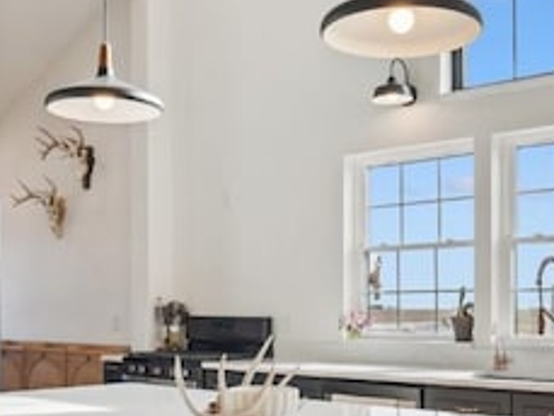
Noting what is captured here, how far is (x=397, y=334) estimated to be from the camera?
5189mm

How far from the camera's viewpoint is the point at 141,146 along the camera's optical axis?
6.34 meters

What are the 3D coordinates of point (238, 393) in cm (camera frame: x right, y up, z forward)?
(-11, -55, 252)

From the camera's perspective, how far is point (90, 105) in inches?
127

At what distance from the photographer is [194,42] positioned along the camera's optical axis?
638cm

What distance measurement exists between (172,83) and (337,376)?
289 cm

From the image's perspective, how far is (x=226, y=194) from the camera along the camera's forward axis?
604 cm

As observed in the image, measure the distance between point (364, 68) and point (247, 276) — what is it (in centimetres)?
157

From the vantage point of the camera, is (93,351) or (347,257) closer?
(347,257)

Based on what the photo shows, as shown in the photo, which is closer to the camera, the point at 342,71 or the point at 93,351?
the point at 342,71

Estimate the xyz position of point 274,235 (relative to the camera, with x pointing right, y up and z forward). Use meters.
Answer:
(-0.02, -0.19, 5.75)

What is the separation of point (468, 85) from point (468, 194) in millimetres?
607

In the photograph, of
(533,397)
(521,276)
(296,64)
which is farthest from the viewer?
(296,64)

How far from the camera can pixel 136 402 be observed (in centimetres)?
302

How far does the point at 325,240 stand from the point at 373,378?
52.2 inches

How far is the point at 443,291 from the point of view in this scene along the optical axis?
5082 millimetres

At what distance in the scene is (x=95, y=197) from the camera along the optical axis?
23.3 feet

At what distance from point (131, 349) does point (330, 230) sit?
187cm

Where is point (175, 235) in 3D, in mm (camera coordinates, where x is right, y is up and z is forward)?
(-739, -214, 6376)

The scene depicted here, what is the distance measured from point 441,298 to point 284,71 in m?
1.82

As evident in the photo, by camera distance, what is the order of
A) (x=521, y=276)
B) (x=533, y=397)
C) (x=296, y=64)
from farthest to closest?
(x=296, y=64) → (x=521, y=276) → (x=533, y=397)

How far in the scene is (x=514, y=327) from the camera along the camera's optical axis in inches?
186
